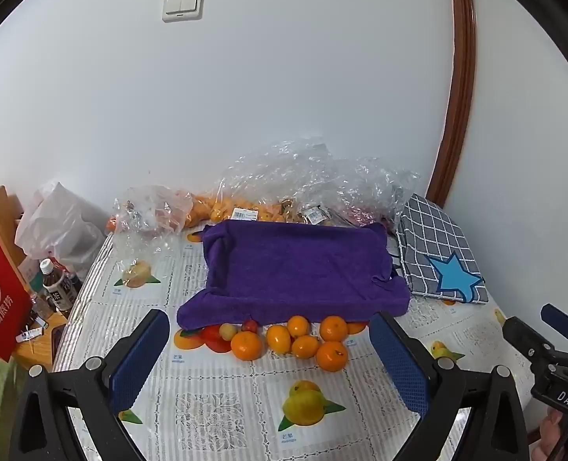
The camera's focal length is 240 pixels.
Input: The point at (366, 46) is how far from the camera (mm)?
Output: Around 460 millimetres.
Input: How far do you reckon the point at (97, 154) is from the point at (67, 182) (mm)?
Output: Around 146 millimetres.
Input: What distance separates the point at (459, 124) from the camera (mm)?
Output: Around 570 millimetres.
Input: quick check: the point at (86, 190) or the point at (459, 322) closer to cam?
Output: The point at (459, 322).
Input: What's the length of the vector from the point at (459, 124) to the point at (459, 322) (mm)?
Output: Around 603 millimetres.
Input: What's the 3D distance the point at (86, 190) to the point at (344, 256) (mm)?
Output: Around 692 millimetres.
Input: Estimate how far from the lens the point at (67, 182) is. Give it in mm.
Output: Around 468 millimetres.
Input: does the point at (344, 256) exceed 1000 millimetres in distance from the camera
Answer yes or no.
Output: No.
